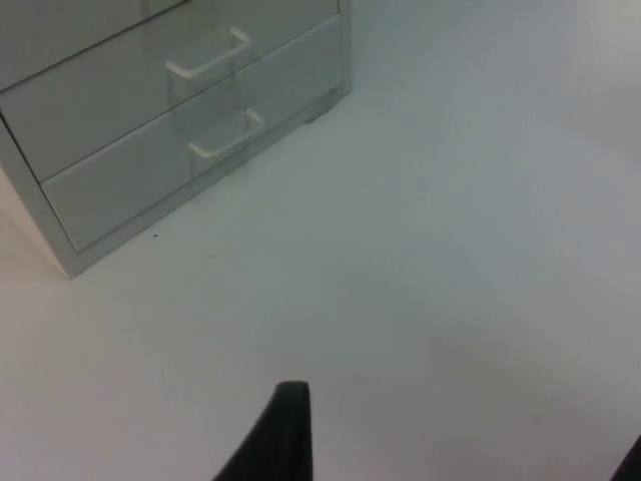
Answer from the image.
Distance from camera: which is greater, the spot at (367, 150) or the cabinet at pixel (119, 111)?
The spot at (367, 150)
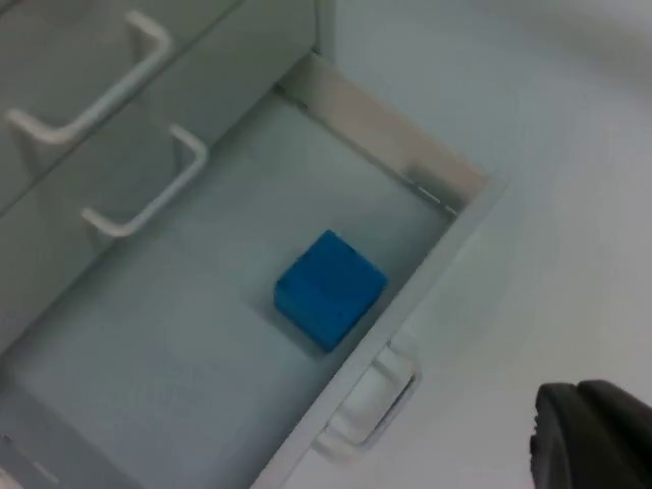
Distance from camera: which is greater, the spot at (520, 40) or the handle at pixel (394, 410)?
The spot at (520, 40)
